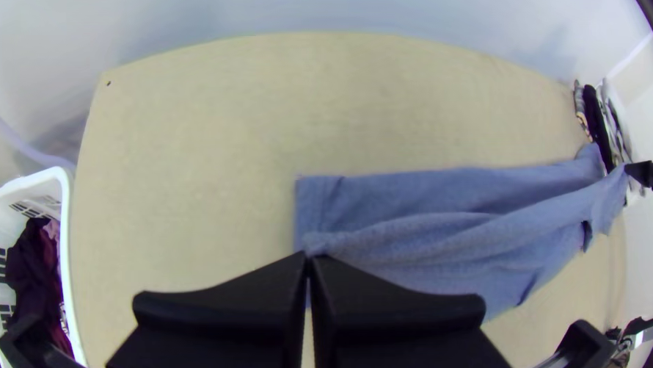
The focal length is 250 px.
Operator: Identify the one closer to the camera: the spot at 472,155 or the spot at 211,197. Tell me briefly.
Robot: Looks like the spot at 211,197.
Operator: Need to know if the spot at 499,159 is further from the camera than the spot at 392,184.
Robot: Yes.
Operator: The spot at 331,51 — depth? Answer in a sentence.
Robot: The depth is 27.2cm.
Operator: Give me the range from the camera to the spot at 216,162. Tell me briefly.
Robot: Roughly 21.3cm.
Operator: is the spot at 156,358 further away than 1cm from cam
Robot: Yes.
